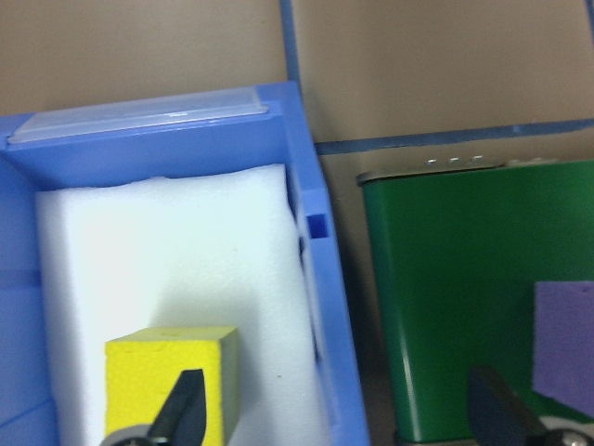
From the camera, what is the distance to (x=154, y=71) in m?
0.333

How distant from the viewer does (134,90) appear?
0.331 metres

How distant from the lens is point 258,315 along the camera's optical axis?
0.909ft

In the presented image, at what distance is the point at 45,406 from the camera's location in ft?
0.861

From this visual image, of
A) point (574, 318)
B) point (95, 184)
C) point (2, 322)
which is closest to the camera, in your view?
point (574, 318)

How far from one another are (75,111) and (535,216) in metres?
0.291

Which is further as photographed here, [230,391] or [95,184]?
[95,184]

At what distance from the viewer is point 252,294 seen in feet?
0.915

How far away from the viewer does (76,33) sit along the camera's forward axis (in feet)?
1.106

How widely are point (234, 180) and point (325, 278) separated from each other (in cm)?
13.4

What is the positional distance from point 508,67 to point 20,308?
0.380 metres

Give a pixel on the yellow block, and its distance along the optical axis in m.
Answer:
(157, 366), 0.216 m

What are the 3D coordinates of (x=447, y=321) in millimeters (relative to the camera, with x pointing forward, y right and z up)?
(242, 83, -56)

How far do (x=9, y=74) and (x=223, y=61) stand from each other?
167mm

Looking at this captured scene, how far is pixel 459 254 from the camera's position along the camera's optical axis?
0.809 ft

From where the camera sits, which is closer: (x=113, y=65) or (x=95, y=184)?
(x=95, y=184)

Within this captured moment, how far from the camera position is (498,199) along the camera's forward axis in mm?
249

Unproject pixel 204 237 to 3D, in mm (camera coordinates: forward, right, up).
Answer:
(284, -63, -9)
